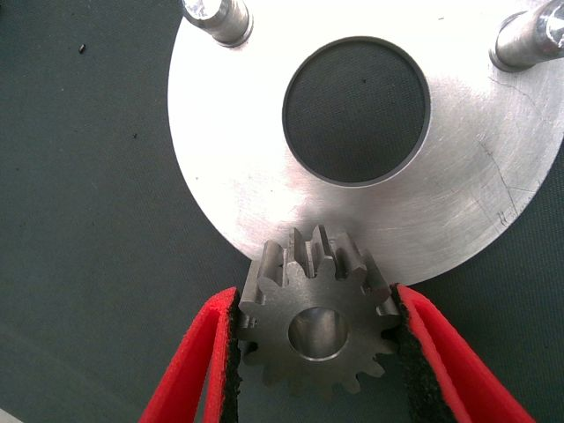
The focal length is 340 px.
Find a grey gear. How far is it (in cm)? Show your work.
Pixel: (315, 286)
Endpoints: (241, 302), (399, 319)
Apparent size = √((399 - 241)² + (319 - 302)²) = 159 px
Actual size ≈ 4.0 cm
Depth = focal length × actual size / apparent size = 340 × 4.0 / 159 = 8.6 cm
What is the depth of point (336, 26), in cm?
11.4
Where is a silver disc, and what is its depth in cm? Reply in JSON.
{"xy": [485, 154], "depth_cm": 11.9}
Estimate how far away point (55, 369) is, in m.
0.183
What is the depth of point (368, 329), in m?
0.085
